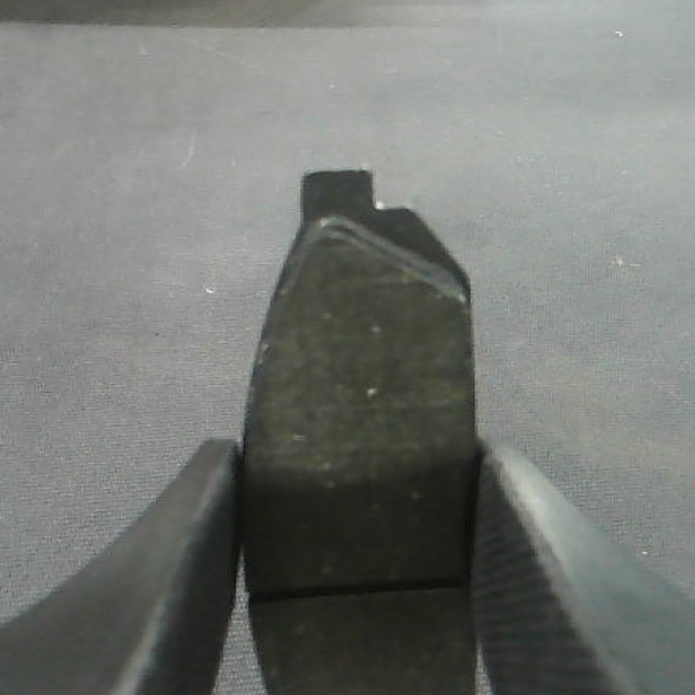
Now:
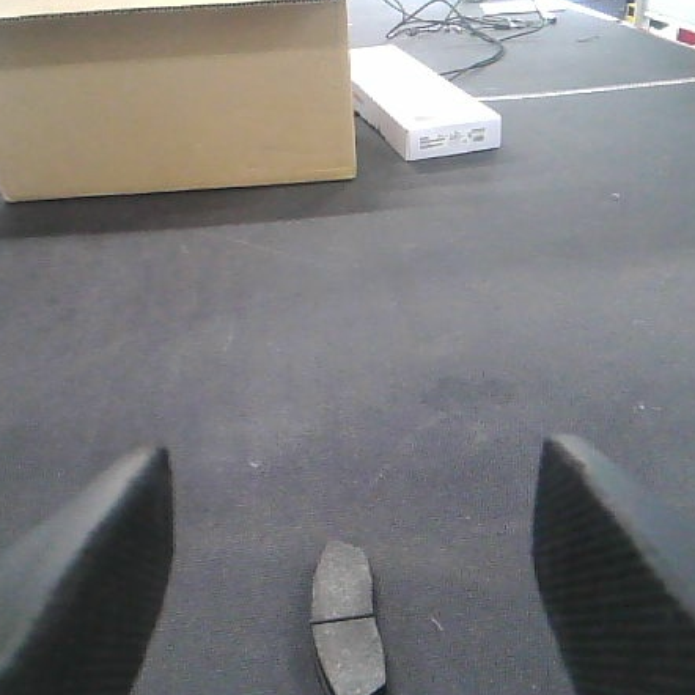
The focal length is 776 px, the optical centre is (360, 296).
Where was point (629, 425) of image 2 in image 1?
[605, 280]
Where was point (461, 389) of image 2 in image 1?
[434, 229]
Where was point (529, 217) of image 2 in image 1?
[523, 50]
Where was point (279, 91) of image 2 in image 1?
out of view
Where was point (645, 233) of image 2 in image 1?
[645, 78]
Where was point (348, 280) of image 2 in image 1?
[322, 102]
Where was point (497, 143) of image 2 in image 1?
out of view
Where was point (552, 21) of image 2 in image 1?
out of view
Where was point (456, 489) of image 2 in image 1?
hidden
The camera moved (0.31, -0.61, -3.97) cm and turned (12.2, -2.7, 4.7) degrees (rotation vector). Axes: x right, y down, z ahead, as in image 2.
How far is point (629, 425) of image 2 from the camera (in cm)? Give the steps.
In image 1: (605, 280)
Lens distortion: small
Corrected for the turn = (605, 280) rotated by (-12.2, 2.7, -4.7) degrees = (655, 426)
Shift in x = 655 - 629 = 26 px
Pixels from centre = 655 - 360 = 295 px
Depth = (focal length · move right - pixels from centre · move ahead) / shift = (776 · 0.31 - 295 · (-3.97)) / 26 = (240.56 - (-1171.15)) / 26 = 1411.71 / 26 = 54.3 cm
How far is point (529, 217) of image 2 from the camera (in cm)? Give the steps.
In image 1: (523, 50)
Lens distortion: small
Corrected for the turn = (523, 50) rotated by (-12.2, 2.7, -4.7) degrees = (540, 208)
Shift in x = 540 - 529 = 11 px
Pixels from centre = 540 - 360 = 180 px
Depth = (focal length · move right - pixels from centre · move ahead) / shift = (776 · 0.31 - 180 · (-3.97)) / 11 = (240.56 - (-714.6)) / 11 = 955.16 / 11 = 86.8 cm
